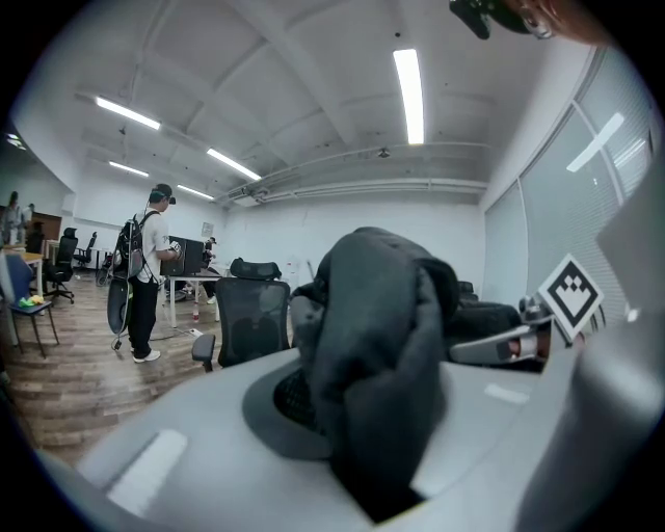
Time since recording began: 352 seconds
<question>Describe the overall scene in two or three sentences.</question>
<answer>This is a wide-angle view of an office with white walls, a wood-look floor and long ceiling lights. A dark piece of fabric is bunched up on a pale surface in the foreground, with a black mesh-backed chair behind it. On the left, someone wearing a cap and a backpack stands near a desk.</answer>
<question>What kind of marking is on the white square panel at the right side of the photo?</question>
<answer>A black-and-white fiducial marker pattern</answer>
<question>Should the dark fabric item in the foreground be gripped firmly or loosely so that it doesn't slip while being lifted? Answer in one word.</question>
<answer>Firmly</answer>
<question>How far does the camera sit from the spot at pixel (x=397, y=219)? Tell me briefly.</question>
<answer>Estimated at 2.94 metres.</answer>
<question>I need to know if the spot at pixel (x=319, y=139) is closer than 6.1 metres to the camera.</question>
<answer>Yes.</answer>
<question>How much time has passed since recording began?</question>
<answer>352 seconds</answer>
